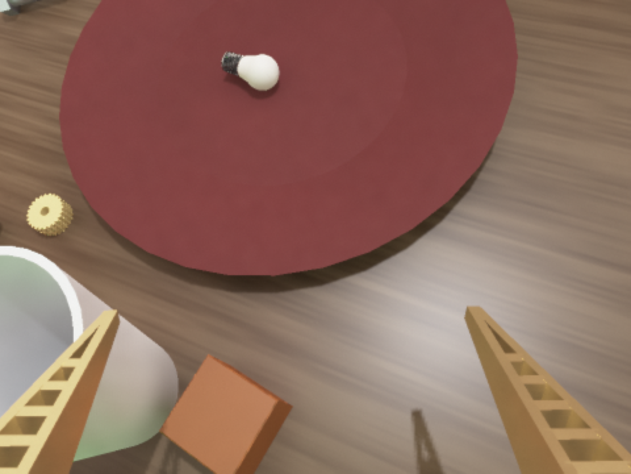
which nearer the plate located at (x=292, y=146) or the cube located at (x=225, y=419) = The cube
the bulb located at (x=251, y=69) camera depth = 284 millimeters
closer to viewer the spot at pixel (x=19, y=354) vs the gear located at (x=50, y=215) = The spot at pixel (x=19, y=354)
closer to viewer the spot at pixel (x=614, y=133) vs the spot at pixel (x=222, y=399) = The spot at pixel (x=222, y=399)
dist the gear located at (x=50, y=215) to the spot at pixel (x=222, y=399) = 154 millimeters
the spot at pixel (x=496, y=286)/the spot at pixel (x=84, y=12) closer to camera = The spot at pixel (x=496, y=286)
